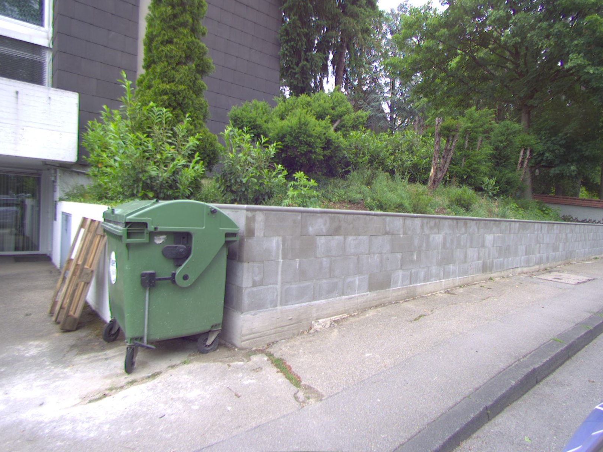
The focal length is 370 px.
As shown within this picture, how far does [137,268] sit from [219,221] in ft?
2.58

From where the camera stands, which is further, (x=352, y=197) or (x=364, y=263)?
(x=352, y=197)

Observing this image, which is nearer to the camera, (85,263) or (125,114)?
(85,263)

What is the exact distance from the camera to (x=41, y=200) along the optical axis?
9488 millimetres

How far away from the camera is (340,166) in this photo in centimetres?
1018

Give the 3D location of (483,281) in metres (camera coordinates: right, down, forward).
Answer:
(3.48, 1.02, 7.11)

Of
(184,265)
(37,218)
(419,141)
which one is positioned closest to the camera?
(184,265)

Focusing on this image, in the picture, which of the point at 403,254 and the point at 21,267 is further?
the point at 21,267

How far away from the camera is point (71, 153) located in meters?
7.46

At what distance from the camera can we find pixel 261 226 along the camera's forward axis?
154 inches

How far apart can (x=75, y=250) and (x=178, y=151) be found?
1732mm

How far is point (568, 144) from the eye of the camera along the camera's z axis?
56.9 ft

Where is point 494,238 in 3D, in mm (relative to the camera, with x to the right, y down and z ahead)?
(3901, 236, 7486)

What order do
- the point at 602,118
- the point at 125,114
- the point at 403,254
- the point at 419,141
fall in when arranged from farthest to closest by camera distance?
the point at 602,118 > the point at 419,141 > the point at 403,254 > the point at 125,114

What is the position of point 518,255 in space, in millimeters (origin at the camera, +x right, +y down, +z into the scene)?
(4876, 648, 8342)

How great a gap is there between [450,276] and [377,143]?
17.2 feet

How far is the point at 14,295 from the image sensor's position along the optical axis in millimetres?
5510

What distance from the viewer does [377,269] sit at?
202 inches

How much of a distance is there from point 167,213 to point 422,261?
4080 millimetres

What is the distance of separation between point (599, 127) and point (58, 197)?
21.2 meters

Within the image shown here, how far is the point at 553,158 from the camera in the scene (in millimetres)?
17643

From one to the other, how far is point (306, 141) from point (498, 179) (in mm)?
9907

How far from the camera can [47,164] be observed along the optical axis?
27.5 ft
